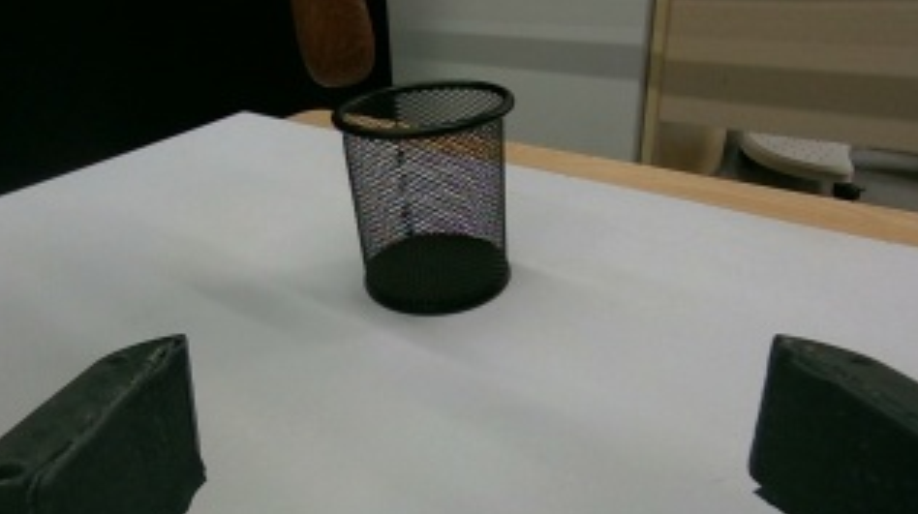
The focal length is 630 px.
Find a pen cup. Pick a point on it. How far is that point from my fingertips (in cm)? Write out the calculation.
Where the fingertips would meet: at (466, 358), depth ≈ 11.2 cm
Pen cup: at (451, 216), depth ≈ 30.5 cm
Forward = object depth − fingertip depth = 30.5 − 11.2 = 19.3 cm
Right of the fingertips ≈ 0.8 cm
Down from the fingertips ≈ -5.7 cm
Distance = √(forward² + right² + down²) = √(19.3² + 0.8² + (-5.7)²) = 20.1 cm
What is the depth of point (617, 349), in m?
0.293
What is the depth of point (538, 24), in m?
1.487
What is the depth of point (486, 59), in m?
1.630
